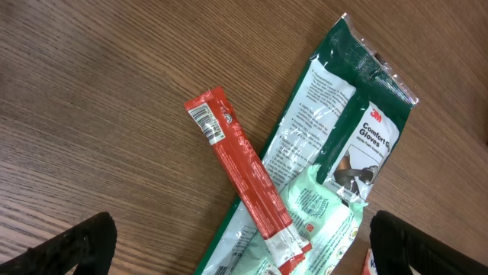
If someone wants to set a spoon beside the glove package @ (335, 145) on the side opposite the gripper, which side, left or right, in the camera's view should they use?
right
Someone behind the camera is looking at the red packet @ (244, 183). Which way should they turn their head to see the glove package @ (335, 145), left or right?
right
